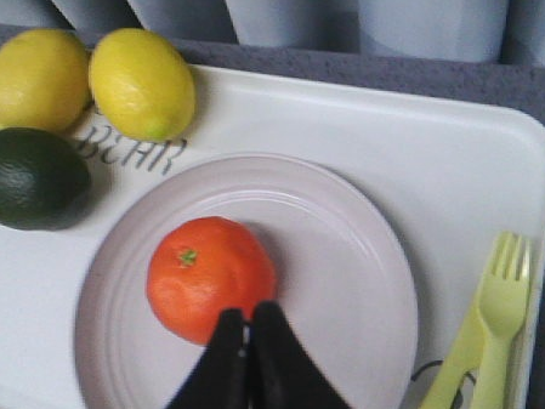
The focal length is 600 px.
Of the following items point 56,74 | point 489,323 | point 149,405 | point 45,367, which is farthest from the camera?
point 56,74

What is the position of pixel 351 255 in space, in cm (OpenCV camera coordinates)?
(4.7, 3.0, 35.7)

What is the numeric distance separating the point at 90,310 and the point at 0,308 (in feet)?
0.256

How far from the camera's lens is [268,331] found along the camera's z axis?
0.329 feet

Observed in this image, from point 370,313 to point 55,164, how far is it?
0.685 feet

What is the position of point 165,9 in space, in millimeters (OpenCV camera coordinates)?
(-81, -148, 447)

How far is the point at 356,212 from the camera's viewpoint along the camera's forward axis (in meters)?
0.360

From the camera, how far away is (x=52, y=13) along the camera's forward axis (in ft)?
1.593

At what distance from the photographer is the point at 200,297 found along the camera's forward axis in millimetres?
303

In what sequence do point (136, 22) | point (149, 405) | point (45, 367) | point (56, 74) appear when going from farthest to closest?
1. point (136, 22)
2. point (56, 74)
3. point (45, 367)
4. point (149, 405)

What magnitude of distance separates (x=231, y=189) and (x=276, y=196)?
31mm

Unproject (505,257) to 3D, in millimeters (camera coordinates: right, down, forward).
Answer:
(125, 29, 330)

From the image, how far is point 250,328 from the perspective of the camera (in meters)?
0.102

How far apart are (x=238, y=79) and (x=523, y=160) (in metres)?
0.190

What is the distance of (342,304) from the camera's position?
1.138 ft

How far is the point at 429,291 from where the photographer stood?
340 millimetres

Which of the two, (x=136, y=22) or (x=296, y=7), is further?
(x=136, y=22)

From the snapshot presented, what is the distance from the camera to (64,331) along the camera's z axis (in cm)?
37.4

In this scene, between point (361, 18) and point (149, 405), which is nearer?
point (149, 405)

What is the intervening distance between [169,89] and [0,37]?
0.717 ft

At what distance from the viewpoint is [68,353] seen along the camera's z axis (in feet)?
1.203

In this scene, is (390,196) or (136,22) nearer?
(390,196)

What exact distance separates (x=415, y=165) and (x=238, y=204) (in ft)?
0.372
